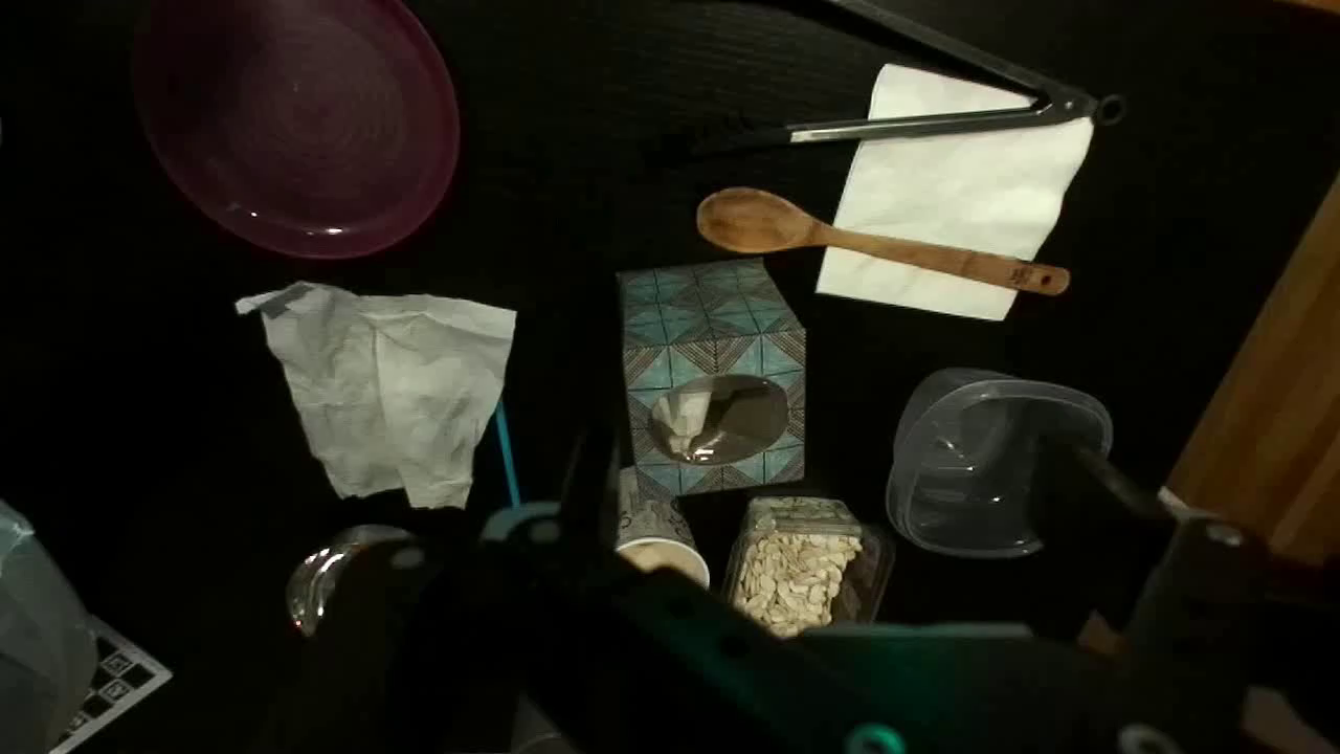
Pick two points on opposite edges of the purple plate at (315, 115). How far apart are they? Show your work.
Real span ≈ 18.7 cm
Edge pixels: (144, 130), (460, 130)
Span in the image = 460 − 144 = 316 px
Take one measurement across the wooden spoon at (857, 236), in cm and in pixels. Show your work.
Real span ≈ 25.2 cm
Edge pixels: (696, 214), (1015, 258)
Span in the image = √((1015 − 696)² + (258 − 214)²) = 322 px
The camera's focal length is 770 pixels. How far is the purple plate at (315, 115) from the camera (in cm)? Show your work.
Depth = focal length × real span / span in the image = 770 × 18.7 / 316 = 45.6 cm
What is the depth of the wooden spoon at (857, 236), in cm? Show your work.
Depth = focal length × real span / span in the image = 770 × 25.2 / 322 = 60.3 cm
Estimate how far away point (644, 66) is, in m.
0.499
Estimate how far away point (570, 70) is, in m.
0.495
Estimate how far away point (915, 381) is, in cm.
63.9
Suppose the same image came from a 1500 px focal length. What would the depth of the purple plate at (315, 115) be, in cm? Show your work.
Depth = focal length × real span / span in the image = 1500 × 18.7 / 316 = 88.8 cm
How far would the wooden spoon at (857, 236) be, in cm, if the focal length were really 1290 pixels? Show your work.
Depth = focal length × real span / span in the image = 1290 × 25.2 / 322 = 101.0 cm
